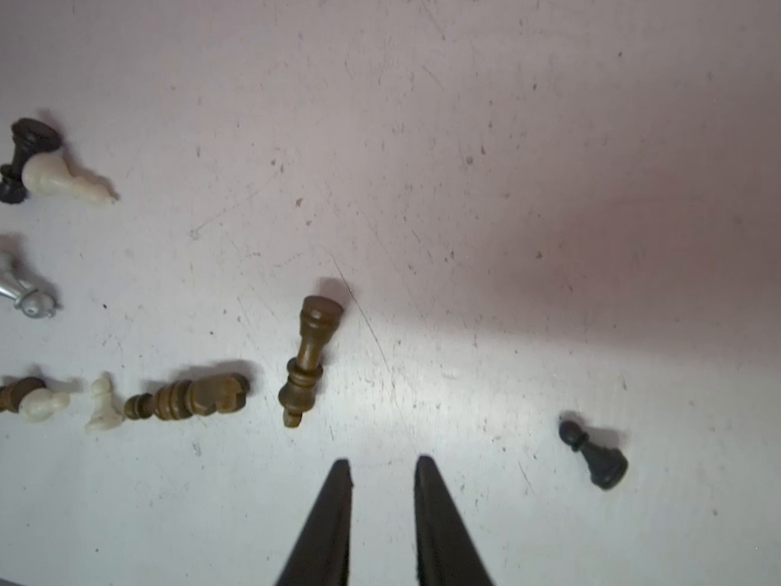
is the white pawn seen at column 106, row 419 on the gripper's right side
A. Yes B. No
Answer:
B
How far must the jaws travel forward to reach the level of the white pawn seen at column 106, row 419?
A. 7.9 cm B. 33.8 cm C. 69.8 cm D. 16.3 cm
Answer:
A
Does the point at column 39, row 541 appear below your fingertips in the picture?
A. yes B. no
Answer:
A
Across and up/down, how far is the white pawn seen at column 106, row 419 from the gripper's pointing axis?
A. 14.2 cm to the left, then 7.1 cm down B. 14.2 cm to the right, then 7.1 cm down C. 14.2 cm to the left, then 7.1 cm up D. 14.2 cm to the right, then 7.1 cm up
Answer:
A
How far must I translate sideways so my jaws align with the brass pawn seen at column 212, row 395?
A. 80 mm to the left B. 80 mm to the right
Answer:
A
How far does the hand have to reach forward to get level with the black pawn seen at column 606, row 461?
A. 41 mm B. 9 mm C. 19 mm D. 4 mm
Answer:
A
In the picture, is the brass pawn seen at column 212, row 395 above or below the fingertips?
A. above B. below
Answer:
A
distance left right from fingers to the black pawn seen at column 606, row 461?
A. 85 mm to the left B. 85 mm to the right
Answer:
B
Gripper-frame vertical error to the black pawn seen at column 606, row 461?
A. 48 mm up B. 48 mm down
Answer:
B
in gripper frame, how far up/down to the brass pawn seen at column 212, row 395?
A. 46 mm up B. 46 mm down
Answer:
B
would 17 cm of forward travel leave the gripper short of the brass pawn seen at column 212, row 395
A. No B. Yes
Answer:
A
